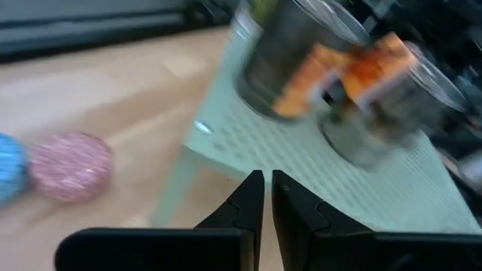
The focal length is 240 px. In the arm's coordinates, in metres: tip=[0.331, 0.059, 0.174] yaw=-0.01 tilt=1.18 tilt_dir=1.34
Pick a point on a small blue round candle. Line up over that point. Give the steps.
Small blue round candle: pixel (12, 151)
Where the gripper would land: below the image
Offset right in the image ≈ -0.153 m
Offset up in the image ≈ 0.069 m
Image right, in the arm's axes = (cos(yaw), sin(yaw)) = (cos(-0.01), sin(-0.01)) = (1.000, -0.010)
Image up, in the arm's axes = (-sin(yaw), cos(yaw)) = (0.010, 1.000)
Move = offset right × image right + offset up × image up = -0.153 × (1.000, -0.010) + 0.069 × (0.010, 1.000) = (-0.152, 0.071) m
New position = tip + move = (0.331, 0.059) + (-0.152, 0.071) = (0.179, 0.130) m
Length of the move = √((-0.152)² + 0.071²) = 0.168 m
Lined up already (within 0.02 m)? 0.168 ≥ 0.02, so no
